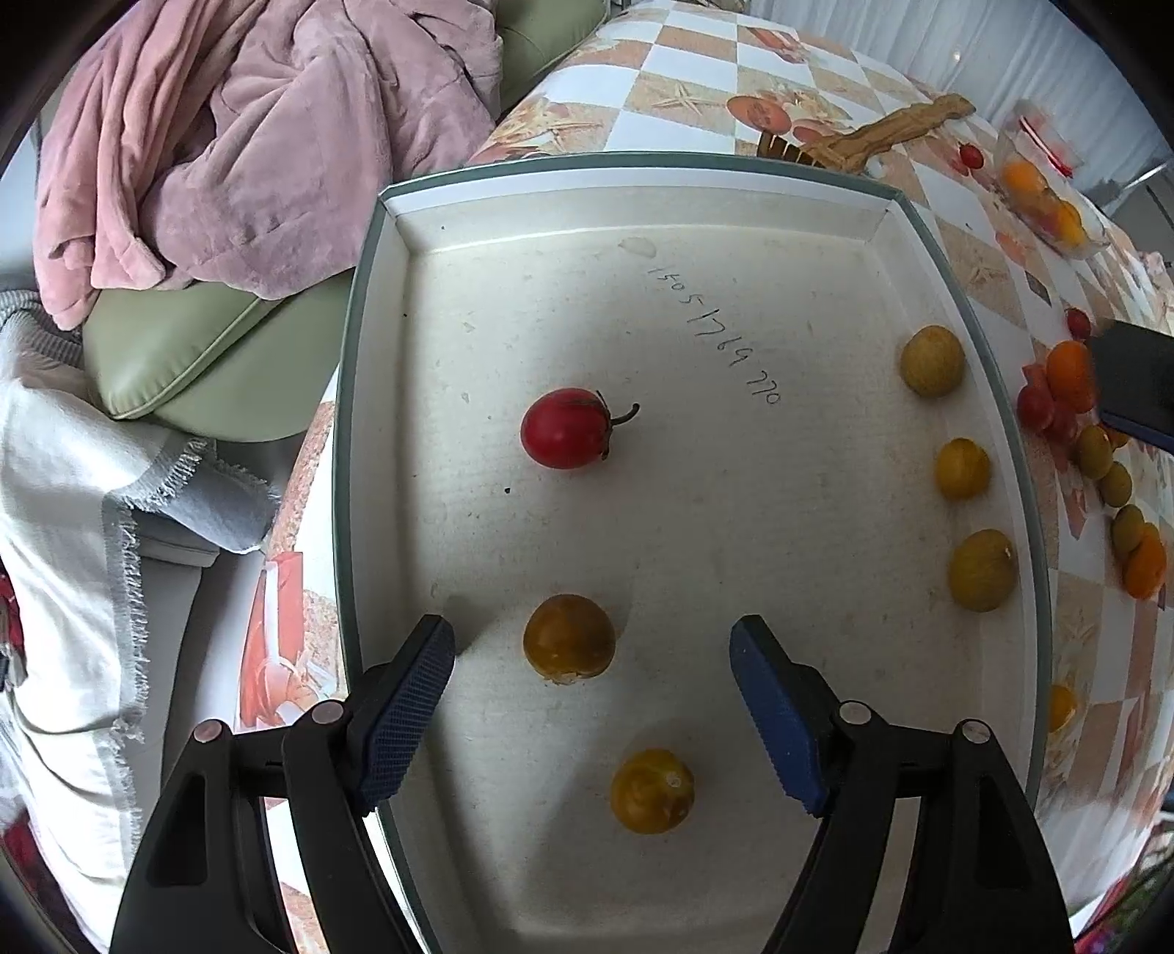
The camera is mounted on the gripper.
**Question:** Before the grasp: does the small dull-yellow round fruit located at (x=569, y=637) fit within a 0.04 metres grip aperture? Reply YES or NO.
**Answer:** YES

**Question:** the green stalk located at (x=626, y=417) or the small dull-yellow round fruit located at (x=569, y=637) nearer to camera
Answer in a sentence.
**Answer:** The small dull-yellow round fruit sits closer.

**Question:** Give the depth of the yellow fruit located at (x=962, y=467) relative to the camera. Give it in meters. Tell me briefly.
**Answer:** 0.117 metres.

